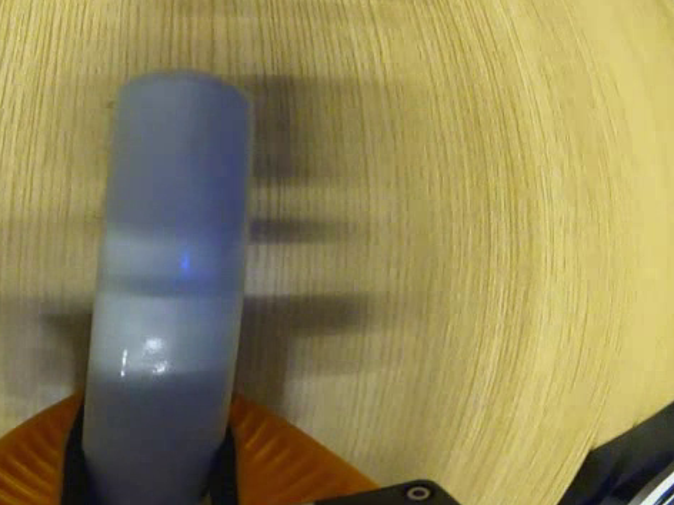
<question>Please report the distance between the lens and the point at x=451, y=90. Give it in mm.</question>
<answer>The point at x=451, y=90 sits about 175 millimetres away.</answer>
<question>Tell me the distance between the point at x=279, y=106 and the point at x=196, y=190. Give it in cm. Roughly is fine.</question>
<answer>I get 6 centimetres.</answer>
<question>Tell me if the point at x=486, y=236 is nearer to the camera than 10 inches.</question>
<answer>Yes.</answer>
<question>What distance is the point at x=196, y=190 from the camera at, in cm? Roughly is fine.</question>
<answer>It's 10 centimetres away.</answer>
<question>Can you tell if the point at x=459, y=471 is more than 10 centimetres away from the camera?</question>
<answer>Yes.</answer>
